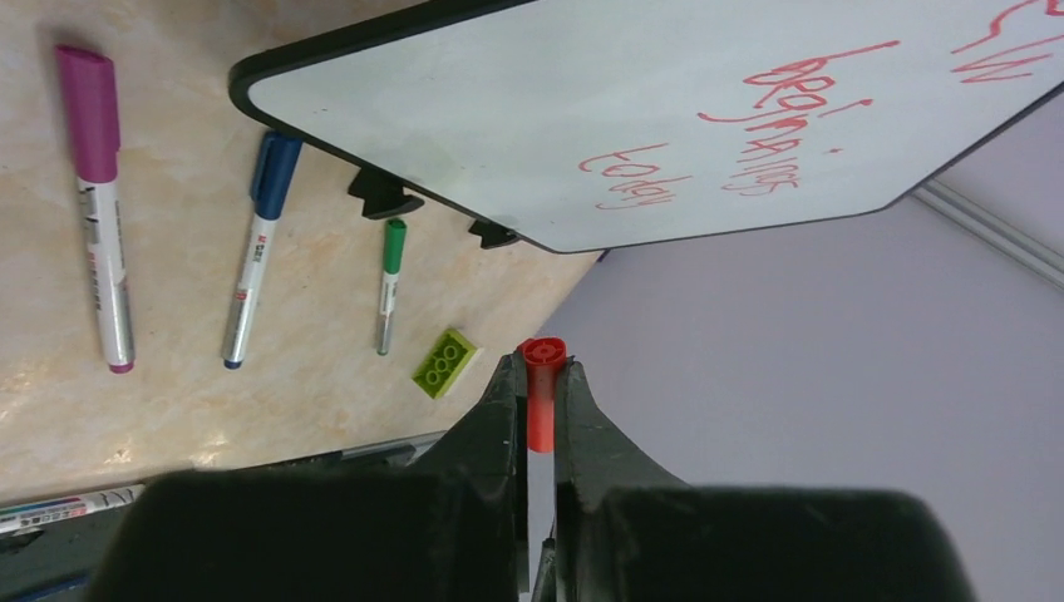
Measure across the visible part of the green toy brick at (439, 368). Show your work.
True size ≈ 6.9 cm
Edge pixels: (424, 391), (463, 337)
Size in the image = √((463 - 424)² + (391 - 337)²) = 67 px
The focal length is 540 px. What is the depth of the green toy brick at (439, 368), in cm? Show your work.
Depth = focal length × true size / size in the image = 540 × 6.9 / 67 = 55.6 cm
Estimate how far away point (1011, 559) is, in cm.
71.9
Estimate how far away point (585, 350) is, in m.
0.88
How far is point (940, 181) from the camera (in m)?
0.80
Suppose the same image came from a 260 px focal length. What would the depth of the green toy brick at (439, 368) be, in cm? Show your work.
Depth = focal length × true size / size in the image = 260 × 6.9 / 67 = 26.8 cm
